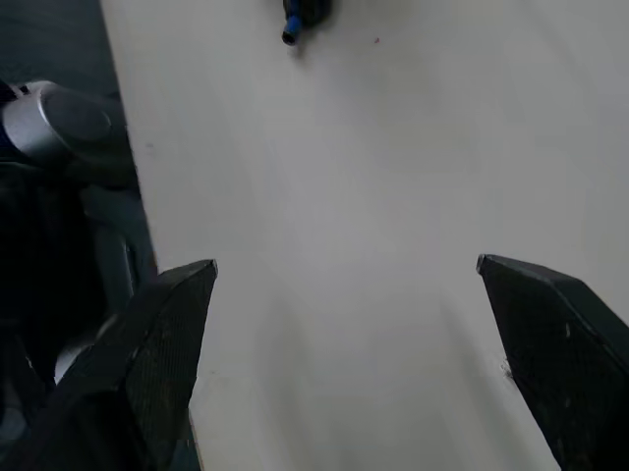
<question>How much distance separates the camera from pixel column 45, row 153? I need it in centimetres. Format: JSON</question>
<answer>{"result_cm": 37}</answer>
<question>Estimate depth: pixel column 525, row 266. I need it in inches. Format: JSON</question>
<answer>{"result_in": 3}</answer>
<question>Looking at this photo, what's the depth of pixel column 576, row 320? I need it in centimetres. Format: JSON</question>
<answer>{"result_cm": 7}</answer>
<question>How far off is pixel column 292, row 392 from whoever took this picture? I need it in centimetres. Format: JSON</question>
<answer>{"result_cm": 17}</answer>
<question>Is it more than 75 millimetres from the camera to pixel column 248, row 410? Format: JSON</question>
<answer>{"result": true}</answer>
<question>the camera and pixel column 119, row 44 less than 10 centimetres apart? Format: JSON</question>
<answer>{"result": false}</answer>
